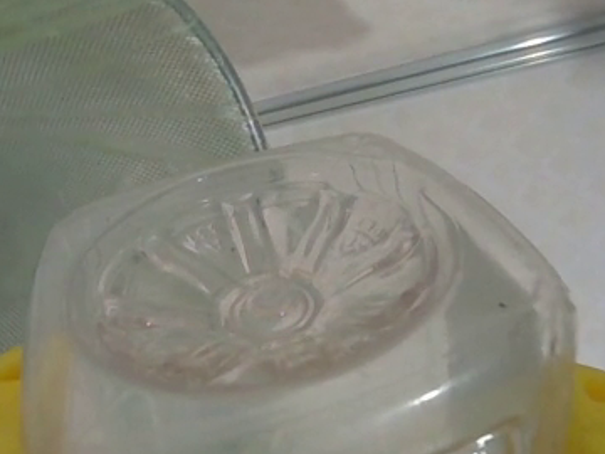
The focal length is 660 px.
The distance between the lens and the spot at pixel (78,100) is 41.8 cm.
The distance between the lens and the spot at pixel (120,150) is 44.4 cm.
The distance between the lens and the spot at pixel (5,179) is 48.1 cm.
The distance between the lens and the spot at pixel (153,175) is 44.7 cm.
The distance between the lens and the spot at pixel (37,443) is 7.3 cm.
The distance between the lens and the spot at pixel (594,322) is 72.3 cm.
